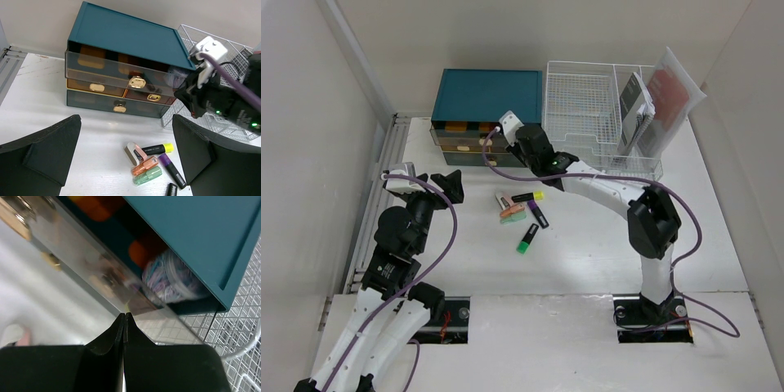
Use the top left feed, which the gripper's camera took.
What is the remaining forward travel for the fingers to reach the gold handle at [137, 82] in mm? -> 215 mm
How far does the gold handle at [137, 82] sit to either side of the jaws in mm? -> right 22 mm
